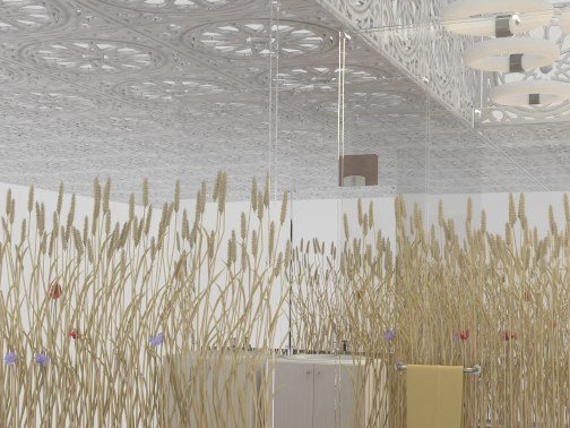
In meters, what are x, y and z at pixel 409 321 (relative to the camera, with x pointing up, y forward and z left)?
(-0.55, 5.19, -0.64)

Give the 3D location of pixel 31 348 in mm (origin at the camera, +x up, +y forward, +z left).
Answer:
(-616, 4534, 1172)

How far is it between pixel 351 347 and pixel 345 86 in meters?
1.38

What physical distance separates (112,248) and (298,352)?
257 centimetres

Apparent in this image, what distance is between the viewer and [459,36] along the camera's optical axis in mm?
5225

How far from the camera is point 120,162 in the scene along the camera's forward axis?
4.43m

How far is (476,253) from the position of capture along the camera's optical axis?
510 cm

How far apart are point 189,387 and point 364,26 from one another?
3041 millimetres

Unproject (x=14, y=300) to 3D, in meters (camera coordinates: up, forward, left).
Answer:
(-0.40, 4.59, 1.26)

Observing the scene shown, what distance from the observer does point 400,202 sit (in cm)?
526

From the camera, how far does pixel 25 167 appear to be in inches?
182

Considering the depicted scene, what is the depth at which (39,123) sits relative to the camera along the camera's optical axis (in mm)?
4606

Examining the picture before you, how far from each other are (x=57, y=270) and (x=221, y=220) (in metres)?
0.85

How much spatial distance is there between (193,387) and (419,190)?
1698 mm

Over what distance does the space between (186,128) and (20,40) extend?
3.22 feet

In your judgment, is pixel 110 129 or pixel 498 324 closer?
pixel 110 129

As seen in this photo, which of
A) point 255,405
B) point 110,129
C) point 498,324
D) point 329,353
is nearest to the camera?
point 255,405

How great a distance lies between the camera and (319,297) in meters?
6.67

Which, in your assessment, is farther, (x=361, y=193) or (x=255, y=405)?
(x=361, y=193)

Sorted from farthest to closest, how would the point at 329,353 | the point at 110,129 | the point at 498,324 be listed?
the point at 329,353
the point at 498,324
the point at 110,129

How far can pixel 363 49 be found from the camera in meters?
5.40

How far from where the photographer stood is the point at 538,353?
4959mm

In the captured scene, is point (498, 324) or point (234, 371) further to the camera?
point (498, 324)
